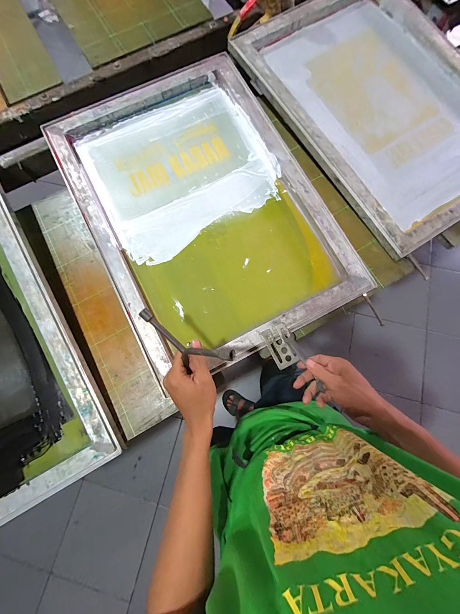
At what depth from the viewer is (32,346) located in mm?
519

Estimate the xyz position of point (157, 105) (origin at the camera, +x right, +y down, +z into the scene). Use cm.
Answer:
(-18.7, -52.1, 65.1)

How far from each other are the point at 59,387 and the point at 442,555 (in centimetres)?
58.1

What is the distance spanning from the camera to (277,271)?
1.822 ft

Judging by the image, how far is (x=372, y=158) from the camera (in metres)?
0.613

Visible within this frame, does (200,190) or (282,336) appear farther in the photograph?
(200,190)

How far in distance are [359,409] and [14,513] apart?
61.3 cm

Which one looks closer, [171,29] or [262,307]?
[262,307]

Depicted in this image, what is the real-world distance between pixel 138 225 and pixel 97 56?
679 mm

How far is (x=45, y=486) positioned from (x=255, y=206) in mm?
688

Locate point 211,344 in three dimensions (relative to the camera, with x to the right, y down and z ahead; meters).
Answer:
(-0.038, 0.079, 0.527)

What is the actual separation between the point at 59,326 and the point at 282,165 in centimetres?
60.2

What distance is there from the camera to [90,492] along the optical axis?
4.679 feet

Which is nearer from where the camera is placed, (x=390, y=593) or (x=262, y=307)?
(x=390, y=593)

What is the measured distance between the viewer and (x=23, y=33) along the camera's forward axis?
833 millimetres

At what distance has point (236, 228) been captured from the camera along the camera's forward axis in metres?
0.576

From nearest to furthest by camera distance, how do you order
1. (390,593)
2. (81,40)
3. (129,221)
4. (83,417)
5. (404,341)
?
(390,593)
(83,417)
(129,221)
(81,40)
(404,341)

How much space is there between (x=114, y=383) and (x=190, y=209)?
1.367 ft

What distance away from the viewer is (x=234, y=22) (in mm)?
725

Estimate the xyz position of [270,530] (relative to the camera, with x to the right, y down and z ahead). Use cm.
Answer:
(4.1, 22.4, 25.3)

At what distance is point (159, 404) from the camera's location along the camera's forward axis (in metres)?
0.502

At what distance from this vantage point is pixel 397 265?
1.842 feet

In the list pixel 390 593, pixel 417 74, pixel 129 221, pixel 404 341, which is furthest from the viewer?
pixel 404 341
